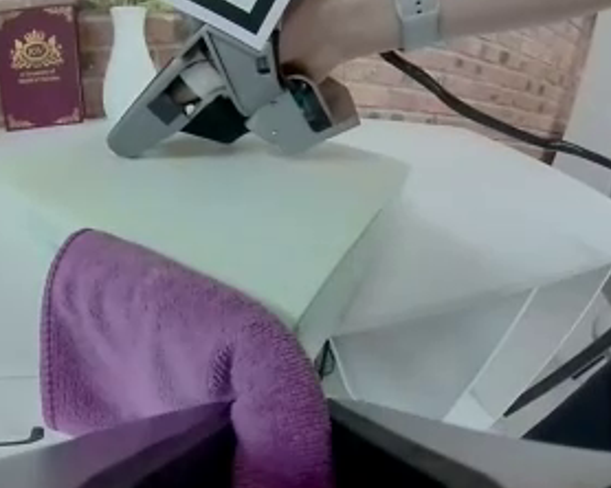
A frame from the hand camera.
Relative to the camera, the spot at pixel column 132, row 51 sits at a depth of 46.0 cm.
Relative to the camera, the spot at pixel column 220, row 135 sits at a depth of 24.6 cm.
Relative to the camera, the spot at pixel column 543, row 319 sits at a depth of 68.7 cm.
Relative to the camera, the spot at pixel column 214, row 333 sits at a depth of 10.4 cm.
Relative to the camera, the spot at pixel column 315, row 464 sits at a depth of 7.9 cm.
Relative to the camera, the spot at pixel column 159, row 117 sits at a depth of 19.7 cm.
